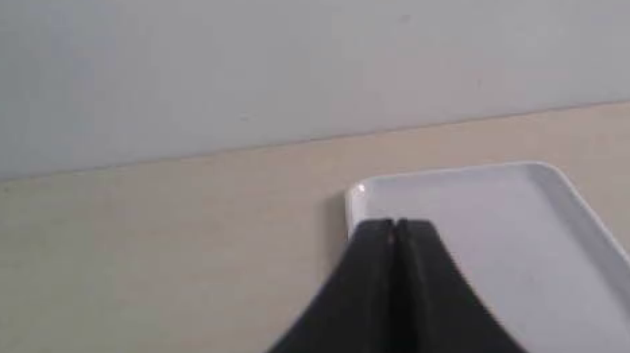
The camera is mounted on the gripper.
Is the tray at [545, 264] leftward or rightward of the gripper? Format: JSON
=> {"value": "right"}
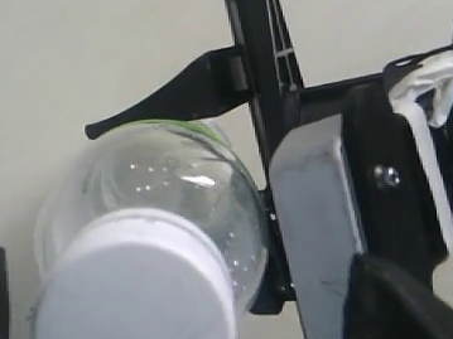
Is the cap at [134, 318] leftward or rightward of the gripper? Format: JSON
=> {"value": "left"}
